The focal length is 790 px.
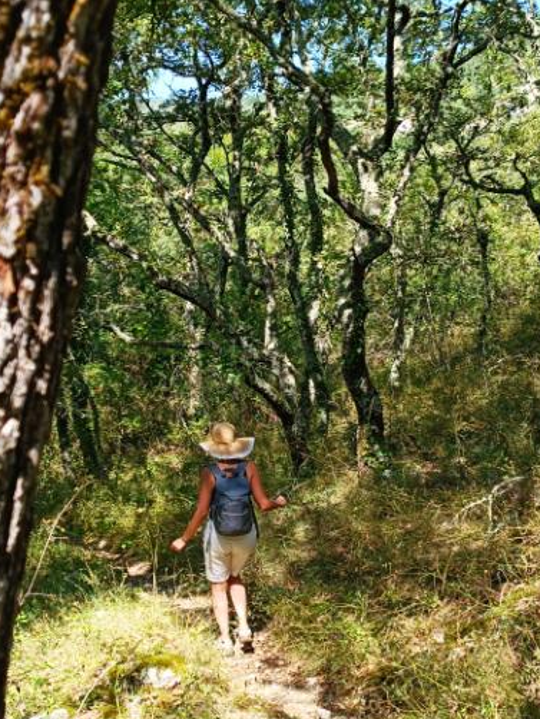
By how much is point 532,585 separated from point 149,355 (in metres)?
8.12

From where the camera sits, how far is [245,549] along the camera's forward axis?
593cm

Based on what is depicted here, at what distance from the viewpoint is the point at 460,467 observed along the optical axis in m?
7.19

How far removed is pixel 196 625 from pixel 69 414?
293 inches

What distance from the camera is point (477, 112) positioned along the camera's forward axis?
10518 millimetres

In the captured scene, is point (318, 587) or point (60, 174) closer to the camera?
point (60, 174)

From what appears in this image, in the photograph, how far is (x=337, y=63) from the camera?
33.4 ft

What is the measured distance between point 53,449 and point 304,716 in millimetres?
9138

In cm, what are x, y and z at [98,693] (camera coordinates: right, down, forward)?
(-105, 204, 475)

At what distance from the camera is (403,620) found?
5346 mm

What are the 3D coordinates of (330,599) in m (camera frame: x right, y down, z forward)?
(0.44, 1.81, 5.99)

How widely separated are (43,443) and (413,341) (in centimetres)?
1208

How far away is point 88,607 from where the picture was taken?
638 cm

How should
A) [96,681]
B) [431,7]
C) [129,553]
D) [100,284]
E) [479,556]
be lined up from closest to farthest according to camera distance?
1. [96,681]
2. [479,556]
3. [129,553]
4. [431,7]
5. [100,284]

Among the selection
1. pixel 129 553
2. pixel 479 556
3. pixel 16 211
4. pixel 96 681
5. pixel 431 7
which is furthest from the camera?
pixel 431 7

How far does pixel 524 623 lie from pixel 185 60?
909 centimetres

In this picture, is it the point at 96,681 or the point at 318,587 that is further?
the point at 318,587

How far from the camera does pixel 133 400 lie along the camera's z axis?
41.6ft

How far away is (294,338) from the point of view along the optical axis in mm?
13649

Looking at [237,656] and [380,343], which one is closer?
[237,656]

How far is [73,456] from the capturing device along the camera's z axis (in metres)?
13.1

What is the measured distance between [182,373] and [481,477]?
250 inches

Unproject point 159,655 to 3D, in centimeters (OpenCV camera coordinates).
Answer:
(-75, 199, 525)
